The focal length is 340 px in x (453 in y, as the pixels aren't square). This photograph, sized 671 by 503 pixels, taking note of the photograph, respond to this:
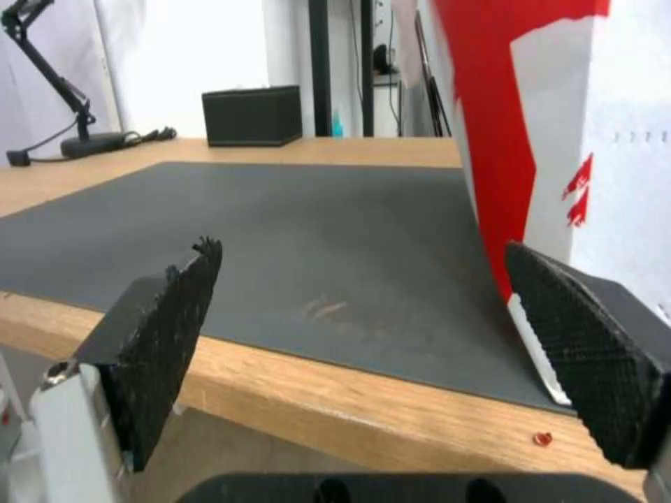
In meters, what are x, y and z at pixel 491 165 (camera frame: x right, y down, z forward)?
(0.086, -0.034, 0.188)

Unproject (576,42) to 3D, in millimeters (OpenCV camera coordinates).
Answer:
(101, -65, 143)

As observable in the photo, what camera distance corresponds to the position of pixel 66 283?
311 mm

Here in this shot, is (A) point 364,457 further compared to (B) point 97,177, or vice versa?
(B) point 97,177

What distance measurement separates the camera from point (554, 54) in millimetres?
150

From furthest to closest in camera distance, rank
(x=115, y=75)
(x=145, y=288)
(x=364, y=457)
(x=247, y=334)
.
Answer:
(x=115, y=75) → (x=247, y=334) → (x=364, y=457) → (x=145, y=288)

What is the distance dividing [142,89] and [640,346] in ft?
3.910

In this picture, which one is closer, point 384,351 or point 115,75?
point 384,351

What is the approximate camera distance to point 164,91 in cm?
98.4

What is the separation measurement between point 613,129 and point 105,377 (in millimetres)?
188

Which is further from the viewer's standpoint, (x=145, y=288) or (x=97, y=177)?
(x=97, y=177)

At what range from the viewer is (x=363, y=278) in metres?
0.287

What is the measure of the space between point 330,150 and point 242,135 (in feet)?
0.741

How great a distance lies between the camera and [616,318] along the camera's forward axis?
79mm

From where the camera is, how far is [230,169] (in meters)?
0.625

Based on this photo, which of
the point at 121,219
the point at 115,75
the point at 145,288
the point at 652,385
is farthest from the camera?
the point at 115,75

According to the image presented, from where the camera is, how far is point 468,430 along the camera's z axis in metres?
0.171

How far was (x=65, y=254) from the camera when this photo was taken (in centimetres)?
36.2

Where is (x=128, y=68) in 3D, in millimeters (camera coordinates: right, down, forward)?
(-616, -397, 1004)

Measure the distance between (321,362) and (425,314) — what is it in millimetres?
81

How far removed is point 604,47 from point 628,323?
10.3 centimetres

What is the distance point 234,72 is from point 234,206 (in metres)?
0.551

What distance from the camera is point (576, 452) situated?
157mm
